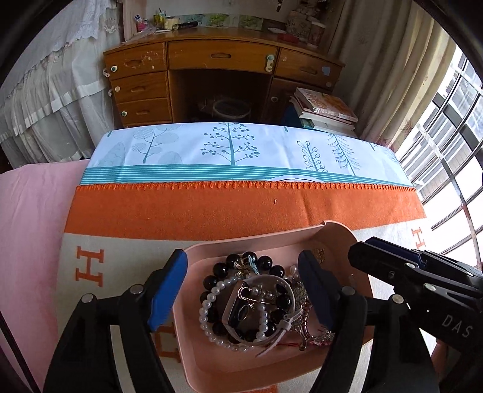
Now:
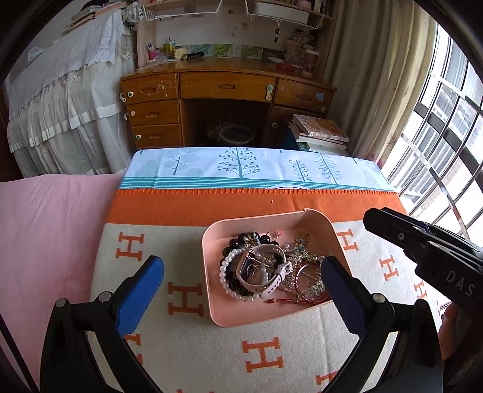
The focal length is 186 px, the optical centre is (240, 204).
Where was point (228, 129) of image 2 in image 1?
[222, 102]
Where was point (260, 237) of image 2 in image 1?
[257, 260]
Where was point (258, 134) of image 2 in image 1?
[256, 108]
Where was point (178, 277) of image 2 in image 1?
hidden
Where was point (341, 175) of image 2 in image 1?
[360, 164]
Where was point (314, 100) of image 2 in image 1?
[319, 74]
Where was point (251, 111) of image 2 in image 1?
[248, 83]
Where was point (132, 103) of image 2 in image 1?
[116, 78]
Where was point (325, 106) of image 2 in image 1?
[332, 82]
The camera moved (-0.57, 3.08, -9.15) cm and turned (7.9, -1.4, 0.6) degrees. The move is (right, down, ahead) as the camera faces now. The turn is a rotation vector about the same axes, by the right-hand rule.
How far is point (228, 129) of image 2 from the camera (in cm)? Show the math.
Same point in image 1: (222, 102)
Lens distortion: too large to triangulate
Estimated depth ≈ 123.4 cm
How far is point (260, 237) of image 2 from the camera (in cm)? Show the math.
Same point in image 1: (257, 260)
Lens distortion: small
With the camera's turn undone = (257, 260) rotated by (-7.9, 1.4, -0.6) degrees = (263, 289)
Disparity in y = 289 - 237 = 52 px
Pixels from centre = 289 - 204 = 85 px
Depth = (focal length * move down - pixels from centre * move ahead) / disparity = (186 * 3.08 - 85 * (-9.15)) / 52 = (572.88 - (-777.75)) / 52 = 1350.63 / 52 = 26.0 cm
